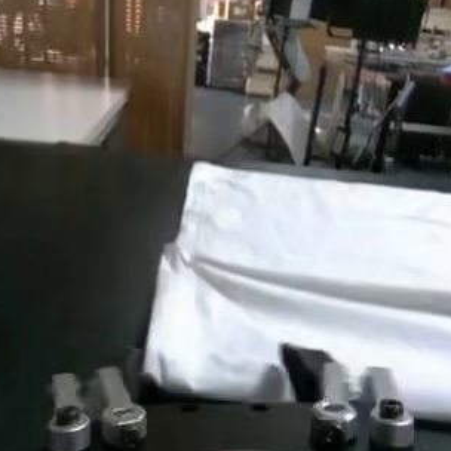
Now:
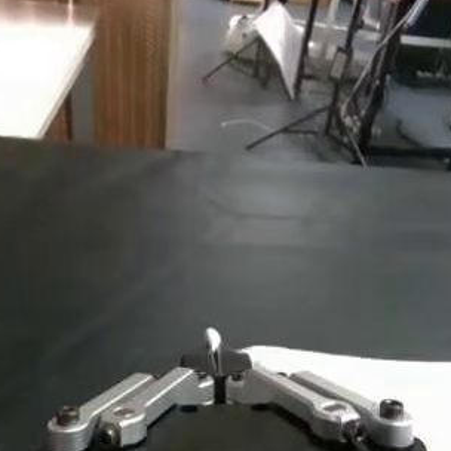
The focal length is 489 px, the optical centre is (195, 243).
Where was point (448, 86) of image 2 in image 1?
[449, 169]
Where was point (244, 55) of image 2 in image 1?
[256, 138]
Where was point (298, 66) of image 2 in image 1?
[306, 147]
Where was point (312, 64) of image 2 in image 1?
[319, 147]
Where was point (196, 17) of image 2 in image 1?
[213, 105]
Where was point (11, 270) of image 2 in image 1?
[72, 201]
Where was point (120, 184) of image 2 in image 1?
[143, 169]
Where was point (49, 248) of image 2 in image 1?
[96, 193]
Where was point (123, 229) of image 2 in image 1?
[144, 188]
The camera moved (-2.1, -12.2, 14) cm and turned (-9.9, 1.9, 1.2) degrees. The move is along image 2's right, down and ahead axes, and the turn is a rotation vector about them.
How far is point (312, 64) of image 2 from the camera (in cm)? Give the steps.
Same point in image 1: (319, 147)
Lens distortion: small
With the camera's turn undone = (319, 147) rotated by (9.9, -1.9, -1.2) degrees = (305, 54)
Disparity in y = 54 - 64 = -10 px
Pixels from centre = 54 - 243 = -189 px
Depth = (focal length * move down - pixels from centre * move ahead) / disparity = (489 * (-12.2) - (-189) * 14) / (-10) = (-5965.8 - (-2646)) / (-10) = -3319.8 / (-10) = 332.0 cm
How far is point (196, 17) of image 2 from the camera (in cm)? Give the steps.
Same point in image 1: (213, 105)
Lens distortion: small
With the camera's turn undone = (213, 105) rotated by (9.9, -1.9, -1.2) degrees = (193, 8)
Disparity in y = 8 - 17 = -9 px, too small to triangulate
Depth by eye ~ 468.5 cm
